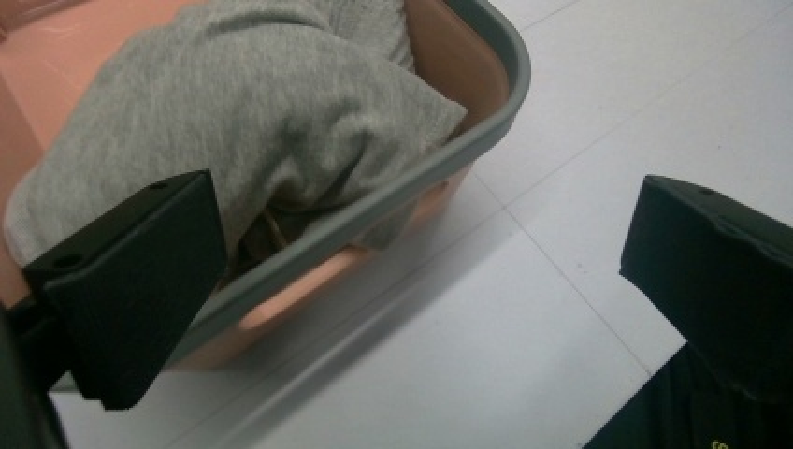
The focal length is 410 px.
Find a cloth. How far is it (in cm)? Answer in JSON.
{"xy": [253, 113], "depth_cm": 12.1}
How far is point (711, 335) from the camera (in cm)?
7.0
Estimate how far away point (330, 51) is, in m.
0.136
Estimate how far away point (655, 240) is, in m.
0.080
